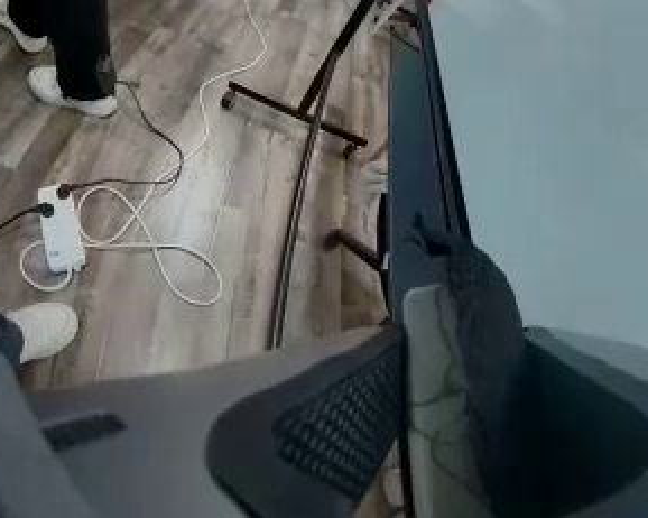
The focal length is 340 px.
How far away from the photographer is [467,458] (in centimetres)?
9.3

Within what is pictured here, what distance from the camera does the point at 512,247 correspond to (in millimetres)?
150

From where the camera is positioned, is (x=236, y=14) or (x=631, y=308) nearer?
(x=631, y=308)

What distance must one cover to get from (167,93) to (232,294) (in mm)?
771

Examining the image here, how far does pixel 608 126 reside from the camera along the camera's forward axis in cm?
10.2

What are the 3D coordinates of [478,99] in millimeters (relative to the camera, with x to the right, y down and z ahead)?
(102, -110, 201)

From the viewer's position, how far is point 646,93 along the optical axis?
0.273 ft

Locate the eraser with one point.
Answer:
(449, 469)

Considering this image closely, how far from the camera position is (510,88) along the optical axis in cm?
17.1

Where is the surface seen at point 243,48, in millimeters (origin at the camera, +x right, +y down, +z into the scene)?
(-436, -922, 1450)

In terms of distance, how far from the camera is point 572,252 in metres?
0.12

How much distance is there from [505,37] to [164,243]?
1.02m

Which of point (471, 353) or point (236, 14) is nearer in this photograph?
point (471, 353)

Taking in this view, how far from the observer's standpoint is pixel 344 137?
4.510 feet

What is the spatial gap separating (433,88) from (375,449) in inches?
10.51

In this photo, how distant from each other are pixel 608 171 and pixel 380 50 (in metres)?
2.27

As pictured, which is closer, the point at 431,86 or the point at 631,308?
the point at 631,308

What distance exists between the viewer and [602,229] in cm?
10.3
